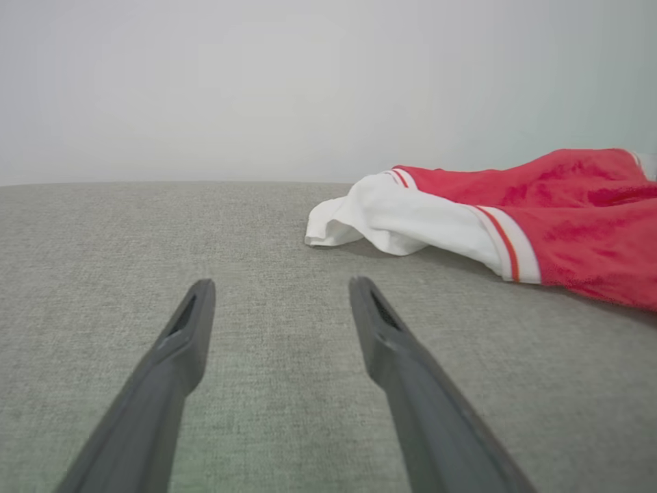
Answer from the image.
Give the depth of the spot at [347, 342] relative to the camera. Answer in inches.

7 inches.

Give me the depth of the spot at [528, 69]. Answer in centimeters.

48 centimeters.

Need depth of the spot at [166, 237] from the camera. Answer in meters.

0.22 meters.

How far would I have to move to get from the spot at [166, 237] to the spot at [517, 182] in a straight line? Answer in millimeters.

256 millimeters.

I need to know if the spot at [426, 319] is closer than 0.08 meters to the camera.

Nope.

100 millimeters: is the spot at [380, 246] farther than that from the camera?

Yep.

